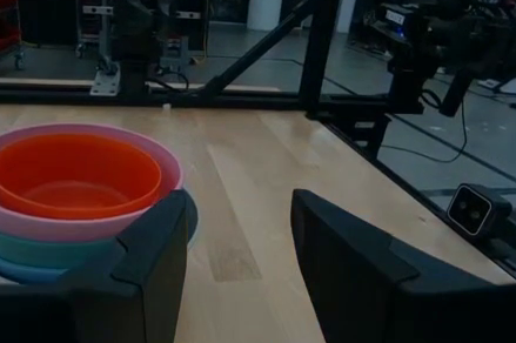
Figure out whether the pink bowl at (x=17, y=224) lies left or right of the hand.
It's left for the pink bowl at (x=17, y=224).
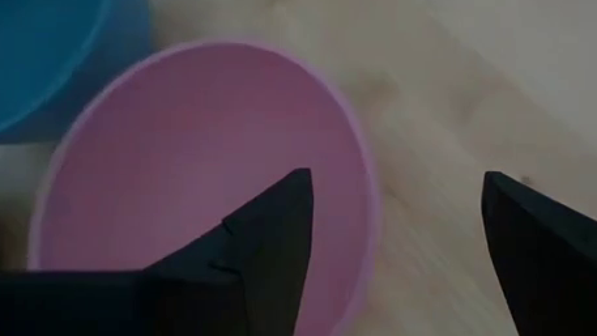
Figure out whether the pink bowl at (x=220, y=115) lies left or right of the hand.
It's left for the pink bowl at (x=220, y=115).
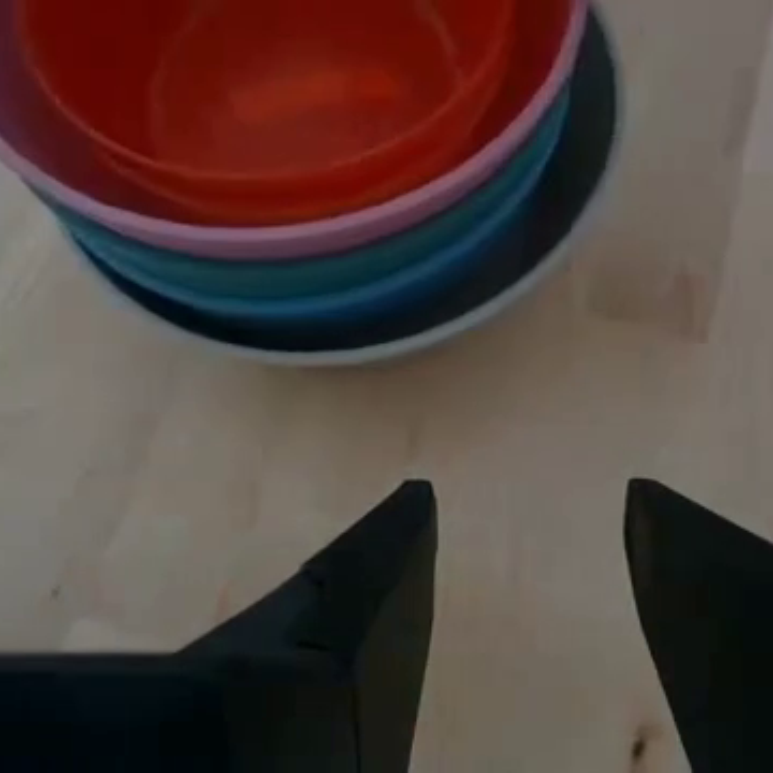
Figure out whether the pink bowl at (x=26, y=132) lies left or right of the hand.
It's left for the pink bowl at (x=26, y=132).
